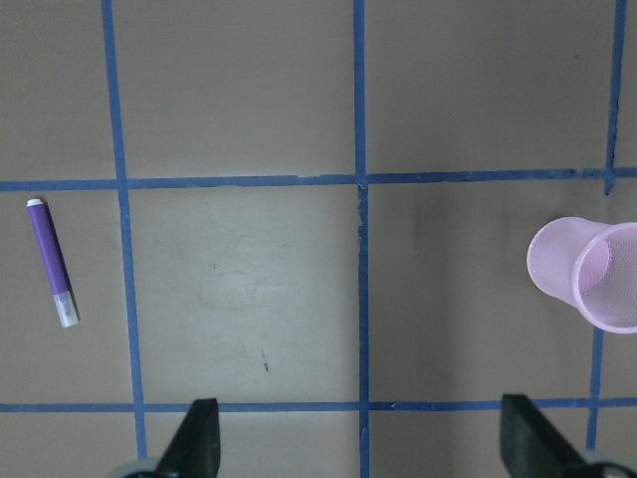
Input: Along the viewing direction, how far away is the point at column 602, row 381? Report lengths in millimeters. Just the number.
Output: 478
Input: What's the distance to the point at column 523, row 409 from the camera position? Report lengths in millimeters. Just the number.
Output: 132
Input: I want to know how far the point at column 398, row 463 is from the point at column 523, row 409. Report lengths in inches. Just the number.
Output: 16.2
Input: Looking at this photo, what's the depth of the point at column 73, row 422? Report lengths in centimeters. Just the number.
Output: 49.9
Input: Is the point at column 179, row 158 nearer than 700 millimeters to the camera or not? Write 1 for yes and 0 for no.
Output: 1
